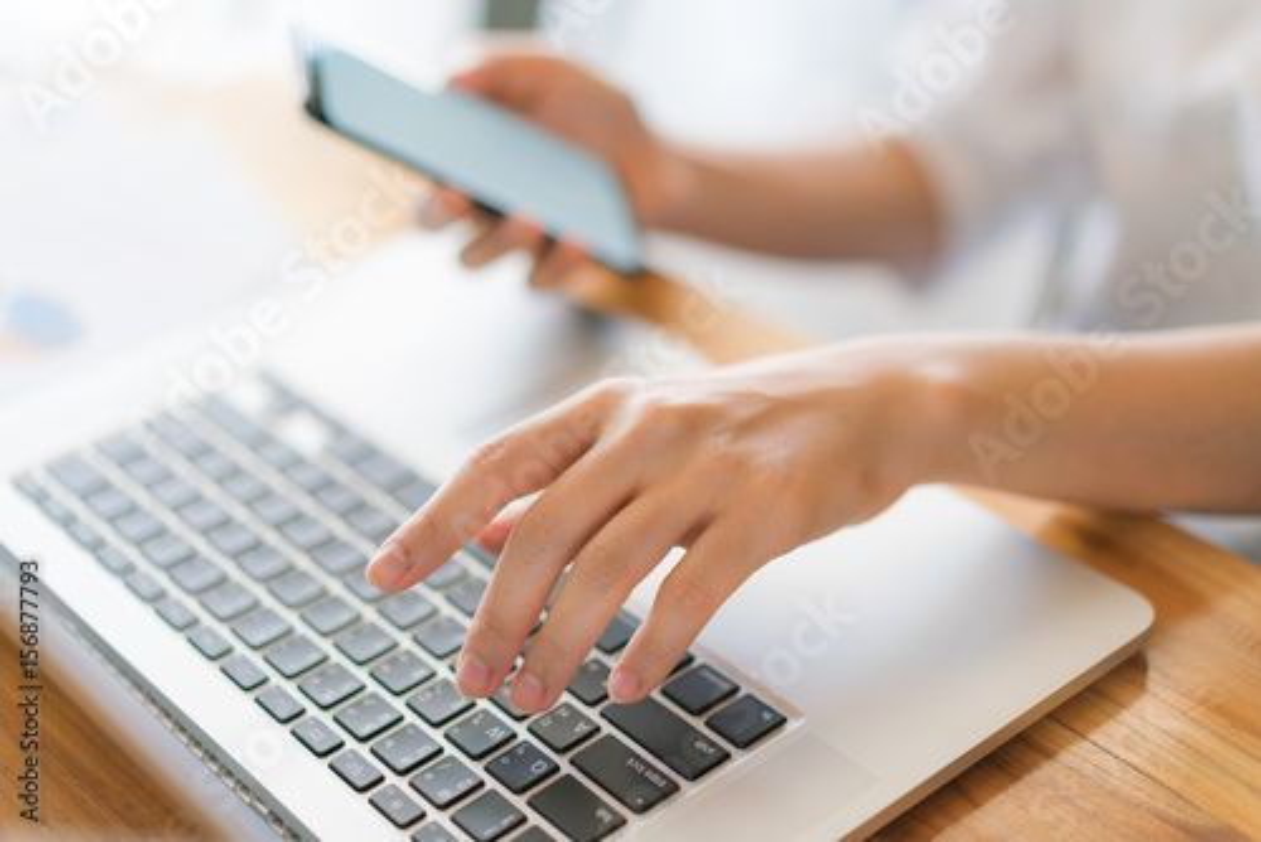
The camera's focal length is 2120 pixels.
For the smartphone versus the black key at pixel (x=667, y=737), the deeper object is the smartphone.
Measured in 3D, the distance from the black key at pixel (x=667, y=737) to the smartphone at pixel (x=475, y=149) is 29.6cm.
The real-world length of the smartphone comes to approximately 14.5cm.
